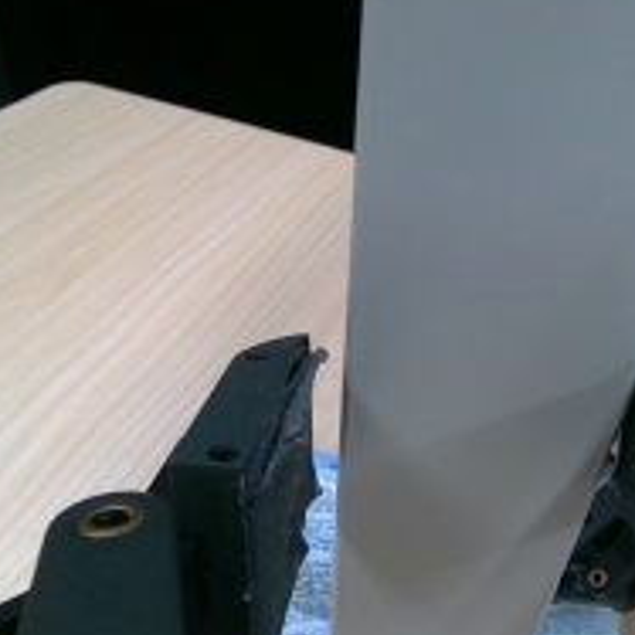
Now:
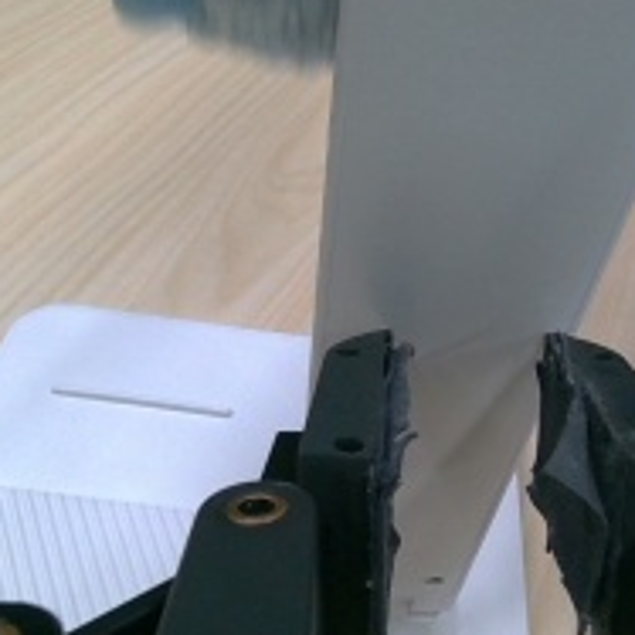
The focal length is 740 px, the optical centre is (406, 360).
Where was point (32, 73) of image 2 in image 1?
[101, 269]
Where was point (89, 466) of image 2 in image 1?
out of view
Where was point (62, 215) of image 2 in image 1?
[126, 411]
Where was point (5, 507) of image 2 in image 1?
out of view
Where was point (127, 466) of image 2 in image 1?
out of view
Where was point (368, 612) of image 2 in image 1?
on the gripper
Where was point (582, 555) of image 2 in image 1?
on the gripper
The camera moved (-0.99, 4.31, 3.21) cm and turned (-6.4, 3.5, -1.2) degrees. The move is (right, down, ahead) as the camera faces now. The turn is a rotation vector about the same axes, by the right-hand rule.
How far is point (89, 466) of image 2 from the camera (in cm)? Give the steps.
Match in image 1: out of view, so can't triangulate
Estimated depth ≈ 22.4 cm
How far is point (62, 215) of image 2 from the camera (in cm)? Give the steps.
Match in image 1: (126, 411)
Lens distortion: small
Corrected for the turn = (126, 411) rotated by (6.4, -3.5, 1.2) degrees = (73, 322)
Disparity in y = 322 - 215 = 107 px
Pixels from centre = 322 - 360 = -38 px
Depth = (focal length · move down - pixels from centre · move ahead) / disparity = (740 · 4.31 - (-38) · 3.21) / 107 = (3189.4 - (-121.98)) / 107 = 3311.38 / 107 = 30.9 cm
